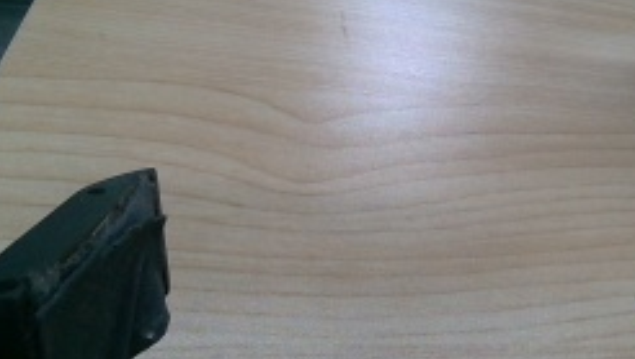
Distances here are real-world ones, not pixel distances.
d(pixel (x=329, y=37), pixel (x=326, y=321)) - 5 inches
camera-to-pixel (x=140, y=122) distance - 8 inches
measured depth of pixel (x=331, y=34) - 10 inches
